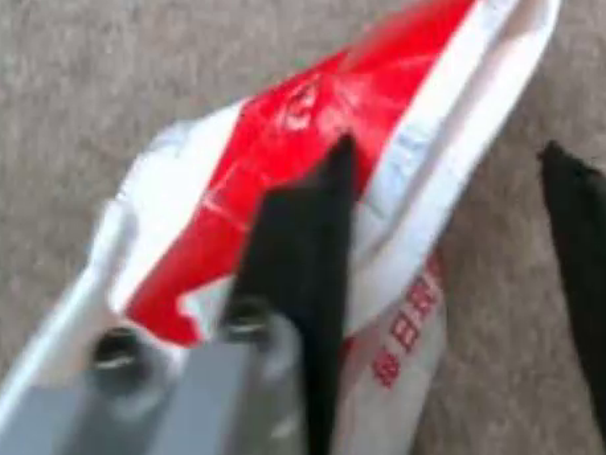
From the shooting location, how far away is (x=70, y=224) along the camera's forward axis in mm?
186

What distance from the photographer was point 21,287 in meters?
0.183

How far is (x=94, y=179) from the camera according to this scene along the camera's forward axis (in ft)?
0.624

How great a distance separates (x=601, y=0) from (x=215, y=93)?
0.386 ft

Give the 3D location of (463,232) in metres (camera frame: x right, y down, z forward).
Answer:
(0.043, 0.001, 0.166)

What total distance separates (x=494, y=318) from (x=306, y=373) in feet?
0.275

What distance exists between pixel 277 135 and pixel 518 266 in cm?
7.0

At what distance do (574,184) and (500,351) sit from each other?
55mm

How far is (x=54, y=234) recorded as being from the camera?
0.186 metres

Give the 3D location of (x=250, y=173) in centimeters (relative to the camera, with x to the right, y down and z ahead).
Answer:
(-1.0, -0.8, 13.2)

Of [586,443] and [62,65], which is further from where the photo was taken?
[62,65]

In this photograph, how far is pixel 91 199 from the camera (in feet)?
0.617

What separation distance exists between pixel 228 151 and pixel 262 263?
4.5 cm

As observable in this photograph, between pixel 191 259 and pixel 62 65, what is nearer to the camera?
pixel 191 259

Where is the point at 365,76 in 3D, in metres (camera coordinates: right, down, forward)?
(0.013, -0.023, 0.130)

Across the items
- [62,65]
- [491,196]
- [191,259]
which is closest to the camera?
[191,259]

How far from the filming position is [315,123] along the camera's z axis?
0.131m

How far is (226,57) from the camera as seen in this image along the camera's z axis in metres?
0.197

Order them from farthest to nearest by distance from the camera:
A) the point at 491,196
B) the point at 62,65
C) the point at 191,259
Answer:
the point at 62,65, the point at 491,196, the point at 191,259

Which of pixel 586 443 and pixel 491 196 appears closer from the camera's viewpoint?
pixel 586 443

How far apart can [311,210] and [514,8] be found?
6.1 centimetres

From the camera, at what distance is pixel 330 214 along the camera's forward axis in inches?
4.03

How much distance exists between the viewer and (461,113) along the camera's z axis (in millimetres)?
128
